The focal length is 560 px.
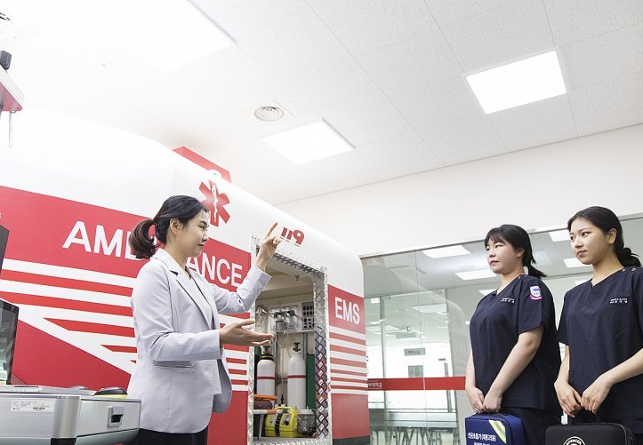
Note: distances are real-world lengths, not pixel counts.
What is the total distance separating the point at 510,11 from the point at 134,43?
257cm

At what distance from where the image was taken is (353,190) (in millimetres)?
6429

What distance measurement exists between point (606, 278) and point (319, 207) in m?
4.75

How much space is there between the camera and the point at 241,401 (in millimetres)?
3145

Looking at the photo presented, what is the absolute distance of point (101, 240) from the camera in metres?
2.63

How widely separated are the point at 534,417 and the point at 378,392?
3666 mm

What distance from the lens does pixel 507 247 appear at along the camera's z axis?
234 cm

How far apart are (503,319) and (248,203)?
185cm

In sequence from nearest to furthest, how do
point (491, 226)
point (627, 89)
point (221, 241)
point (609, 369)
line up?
point (609, 369)
point (221, 241)
point (627, 89)
point (491, 226)

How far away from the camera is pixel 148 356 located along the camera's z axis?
5.66ft

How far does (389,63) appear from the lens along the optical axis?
419 centimetres

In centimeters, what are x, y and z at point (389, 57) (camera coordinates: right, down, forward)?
(50, -122, 411)

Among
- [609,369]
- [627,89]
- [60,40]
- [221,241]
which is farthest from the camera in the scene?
[627,89]

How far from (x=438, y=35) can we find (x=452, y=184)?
223 centimetres

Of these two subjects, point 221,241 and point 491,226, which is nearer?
point 221,241

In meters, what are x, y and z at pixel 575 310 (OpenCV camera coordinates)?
(0.92, 0.32, 2.03)

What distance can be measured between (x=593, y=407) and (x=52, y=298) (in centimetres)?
215

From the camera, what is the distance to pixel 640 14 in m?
3.73

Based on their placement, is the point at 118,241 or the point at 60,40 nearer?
the point at 118,241

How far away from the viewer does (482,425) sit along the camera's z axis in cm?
203

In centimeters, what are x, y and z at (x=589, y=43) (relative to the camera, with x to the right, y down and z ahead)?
(193, -130, 402)

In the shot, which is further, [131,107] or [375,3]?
[131,107]

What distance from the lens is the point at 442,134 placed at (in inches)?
207
